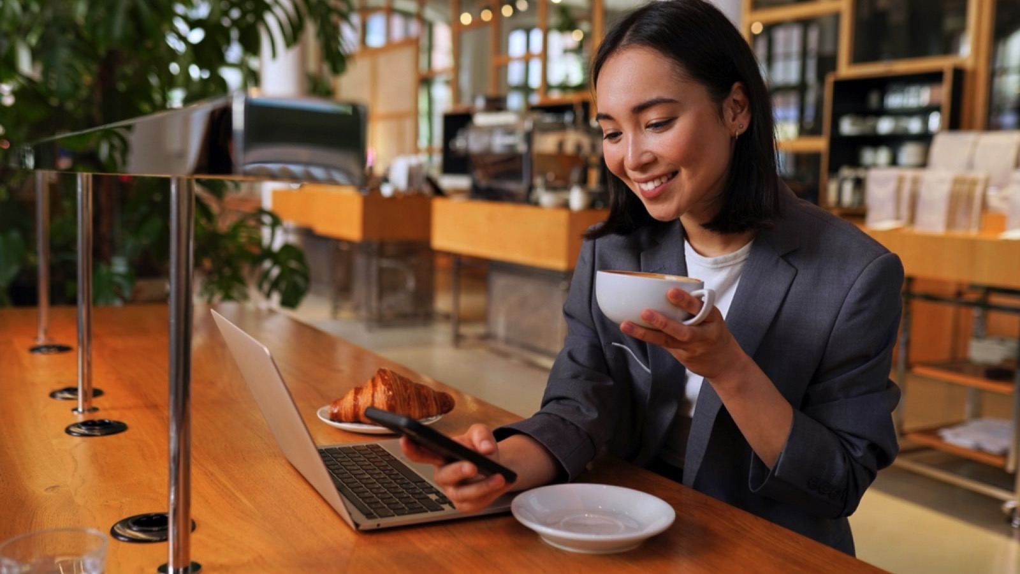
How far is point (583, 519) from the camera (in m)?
0.881
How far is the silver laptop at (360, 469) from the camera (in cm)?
90.5
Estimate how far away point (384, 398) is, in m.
1.194
